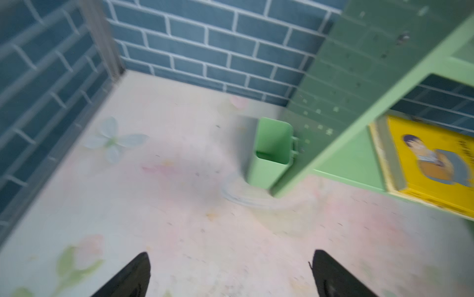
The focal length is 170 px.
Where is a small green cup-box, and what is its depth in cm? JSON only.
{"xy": [264, 163], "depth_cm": 27.2}
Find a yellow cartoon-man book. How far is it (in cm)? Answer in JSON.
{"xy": [427, 155], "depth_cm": 27.9}
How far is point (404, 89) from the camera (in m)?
0.13
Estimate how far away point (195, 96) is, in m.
0.47
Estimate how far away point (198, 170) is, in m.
0.35
